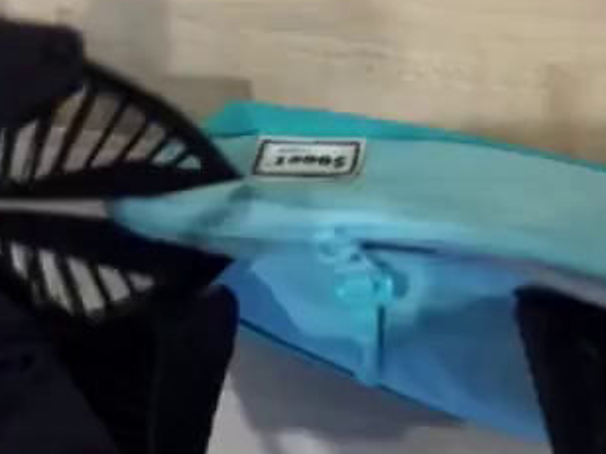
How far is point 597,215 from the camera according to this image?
196 mm

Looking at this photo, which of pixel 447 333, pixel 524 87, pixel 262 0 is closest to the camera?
pixel 447 333

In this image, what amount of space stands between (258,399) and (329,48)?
0.446ft

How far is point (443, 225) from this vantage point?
0.637 feet

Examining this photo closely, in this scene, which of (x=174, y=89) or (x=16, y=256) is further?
(x=174, y=89)

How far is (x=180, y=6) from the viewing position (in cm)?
28.2

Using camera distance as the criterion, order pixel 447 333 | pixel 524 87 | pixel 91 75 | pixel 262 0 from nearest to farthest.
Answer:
pixel 91 75, pixel 447 333, pixel 524 87, pixel 262 0

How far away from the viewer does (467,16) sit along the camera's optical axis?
256 mm

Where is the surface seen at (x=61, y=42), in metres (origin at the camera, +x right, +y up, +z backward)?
(-0.055, 0.042, -0.173)

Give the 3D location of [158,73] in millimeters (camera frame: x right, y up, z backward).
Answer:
(-54, 59, -284)

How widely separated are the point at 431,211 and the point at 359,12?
0.333ft

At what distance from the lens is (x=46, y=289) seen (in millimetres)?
192

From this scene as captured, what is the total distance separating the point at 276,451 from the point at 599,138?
16.7cm

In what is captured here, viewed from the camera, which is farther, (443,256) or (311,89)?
(311,89)

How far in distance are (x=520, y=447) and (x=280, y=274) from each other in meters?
0.118

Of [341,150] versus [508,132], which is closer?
[341,150]

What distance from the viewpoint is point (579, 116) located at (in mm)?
248

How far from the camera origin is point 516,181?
20.6 cm

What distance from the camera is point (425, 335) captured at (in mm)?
211

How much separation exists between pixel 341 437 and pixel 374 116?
0.398 ft

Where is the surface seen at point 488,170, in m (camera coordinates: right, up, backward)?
(0.055, 0.017, -0.210)

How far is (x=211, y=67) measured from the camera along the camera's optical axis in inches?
11.00

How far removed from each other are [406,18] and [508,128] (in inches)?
2.15
